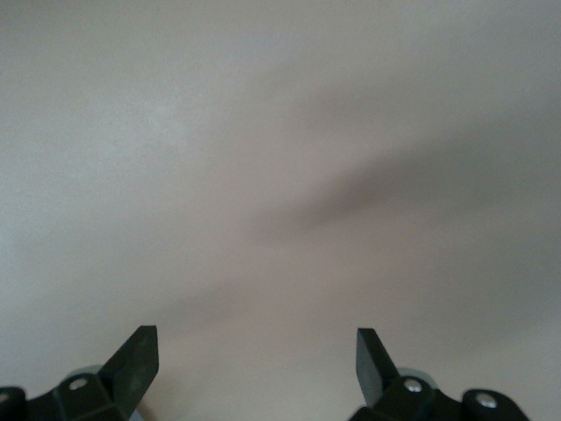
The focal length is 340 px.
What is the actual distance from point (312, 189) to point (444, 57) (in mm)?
146

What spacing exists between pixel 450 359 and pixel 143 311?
1.048 ft

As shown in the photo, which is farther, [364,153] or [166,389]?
[166,389]

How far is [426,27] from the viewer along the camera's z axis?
0.26 meters

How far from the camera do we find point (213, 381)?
369mm

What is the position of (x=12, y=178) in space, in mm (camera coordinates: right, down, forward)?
(-246, -30, 306)

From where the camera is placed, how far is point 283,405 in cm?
37.6

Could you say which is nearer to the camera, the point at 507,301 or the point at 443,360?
the point at 507,301

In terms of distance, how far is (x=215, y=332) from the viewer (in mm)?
349

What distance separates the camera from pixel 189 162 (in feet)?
0.97

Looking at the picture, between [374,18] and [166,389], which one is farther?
[166,389]

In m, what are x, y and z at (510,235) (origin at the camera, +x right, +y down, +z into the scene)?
(0.206, 0.021, 0.304)

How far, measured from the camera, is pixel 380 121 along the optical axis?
27.8 centimetres

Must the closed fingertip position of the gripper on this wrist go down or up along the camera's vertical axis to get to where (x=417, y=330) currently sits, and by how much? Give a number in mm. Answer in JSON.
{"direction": "down", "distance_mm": 59}

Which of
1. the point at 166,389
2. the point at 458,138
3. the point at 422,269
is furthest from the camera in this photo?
the point at 166,389

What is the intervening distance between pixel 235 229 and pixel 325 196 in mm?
88

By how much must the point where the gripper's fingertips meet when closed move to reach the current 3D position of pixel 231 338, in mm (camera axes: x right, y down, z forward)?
(-42, 71, 187)

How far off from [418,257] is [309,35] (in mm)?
214

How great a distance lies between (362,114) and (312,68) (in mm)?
54

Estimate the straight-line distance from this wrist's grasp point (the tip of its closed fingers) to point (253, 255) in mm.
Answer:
158

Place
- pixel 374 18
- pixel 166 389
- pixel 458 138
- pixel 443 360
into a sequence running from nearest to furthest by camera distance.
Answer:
pixel 374 18
pixel 458 138
pixel 443 360
pixel 166 389

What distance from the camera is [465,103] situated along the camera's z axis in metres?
0.27

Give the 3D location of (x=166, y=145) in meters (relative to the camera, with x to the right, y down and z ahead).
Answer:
(-0.099, -0.057, 0.291)

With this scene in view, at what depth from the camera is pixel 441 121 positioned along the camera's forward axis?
0.28 m

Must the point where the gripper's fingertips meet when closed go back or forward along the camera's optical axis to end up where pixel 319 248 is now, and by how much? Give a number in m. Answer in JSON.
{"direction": "forward", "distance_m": 0.152}

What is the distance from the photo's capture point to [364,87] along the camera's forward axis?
0.27 m

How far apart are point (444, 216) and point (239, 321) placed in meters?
0.22
